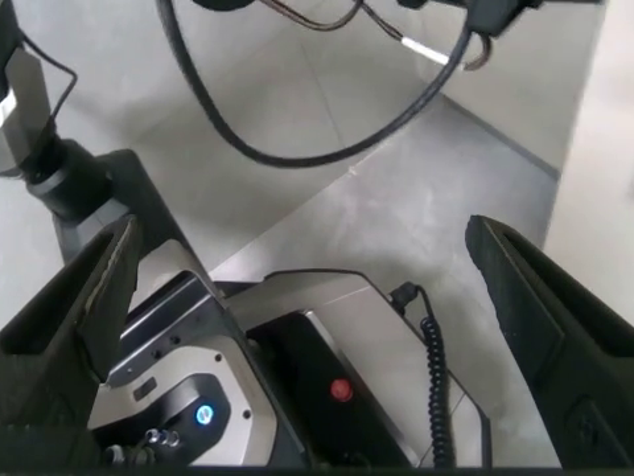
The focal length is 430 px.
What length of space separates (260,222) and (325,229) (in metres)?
0.152

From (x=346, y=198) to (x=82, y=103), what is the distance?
593mm

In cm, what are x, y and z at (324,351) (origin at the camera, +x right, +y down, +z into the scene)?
(0.9, 16.1, 62.6)

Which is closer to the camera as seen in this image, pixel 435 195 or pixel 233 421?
pixel 233 421

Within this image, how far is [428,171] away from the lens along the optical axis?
3.162ft

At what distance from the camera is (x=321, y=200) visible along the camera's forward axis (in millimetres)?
1059

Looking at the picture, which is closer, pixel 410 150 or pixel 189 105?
pixel 189 105

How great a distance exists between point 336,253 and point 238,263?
267 mm

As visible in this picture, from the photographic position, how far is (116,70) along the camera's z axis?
2.009ft

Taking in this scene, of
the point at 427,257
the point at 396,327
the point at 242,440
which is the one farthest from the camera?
the point at 427,257

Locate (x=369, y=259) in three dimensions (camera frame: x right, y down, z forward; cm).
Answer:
(10.8, 4.6, 94.0)

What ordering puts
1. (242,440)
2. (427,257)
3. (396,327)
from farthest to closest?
(427,257) → (396,327) → (242,440)

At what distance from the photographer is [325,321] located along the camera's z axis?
65.9 centimetres

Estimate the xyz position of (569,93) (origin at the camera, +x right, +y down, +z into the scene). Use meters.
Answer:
(0.311, -0.179, 0.568)

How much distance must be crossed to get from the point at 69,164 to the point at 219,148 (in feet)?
1.114

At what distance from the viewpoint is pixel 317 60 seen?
29.35 inches

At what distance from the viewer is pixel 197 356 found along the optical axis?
43.8 cm

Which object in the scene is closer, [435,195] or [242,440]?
[242,440]

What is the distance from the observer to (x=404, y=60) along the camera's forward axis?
33.10 inches

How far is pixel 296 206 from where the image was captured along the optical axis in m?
1.035

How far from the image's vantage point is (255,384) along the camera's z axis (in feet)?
1.372

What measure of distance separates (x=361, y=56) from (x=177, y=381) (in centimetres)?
62.9

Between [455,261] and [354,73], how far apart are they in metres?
0.400
